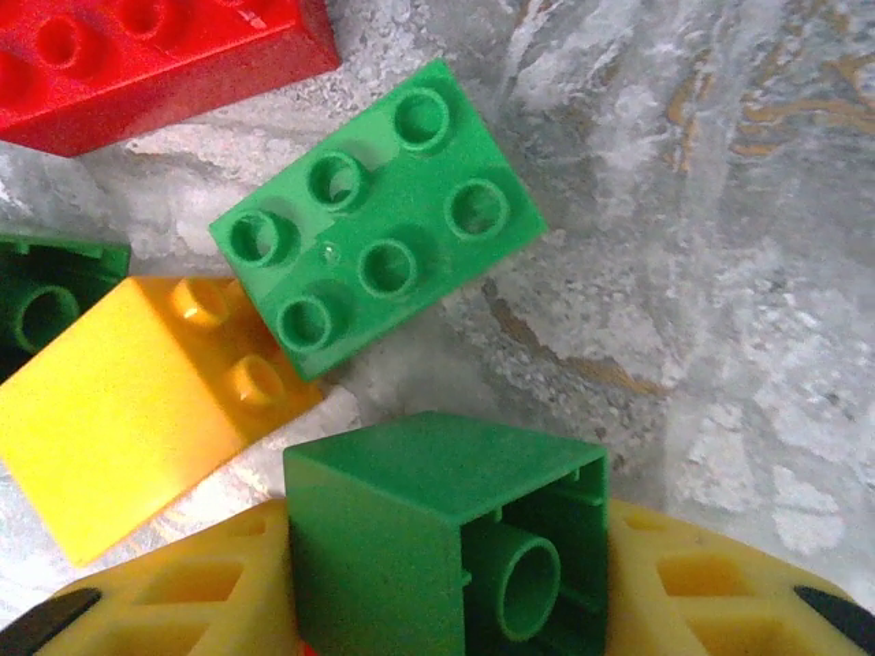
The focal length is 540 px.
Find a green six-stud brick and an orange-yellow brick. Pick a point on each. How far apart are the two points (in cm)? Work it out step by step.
Green six-stud brick: pixel (375, 233), depth ≈ 8.5 cm
Orange-yellow brick: pixel (131, 410), depth ≈ 8.1 cm
Difference in the image plane ≈ 4.6 cm
Depth difference = 8.5 - 8.1 = 0.4 cm
Straight-line distance = sqrt(difference in the image plane^2 + depth difference^2) = sqrt(4.6^2 + 0.4^2) = 4.6 cm
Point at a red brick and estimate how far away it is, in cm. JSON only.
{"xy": [164, 62], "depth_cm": 8.9}
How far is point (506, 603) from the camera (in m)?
0.078
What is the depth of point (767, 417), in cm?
9.6
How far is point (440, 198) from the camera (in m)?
0.083
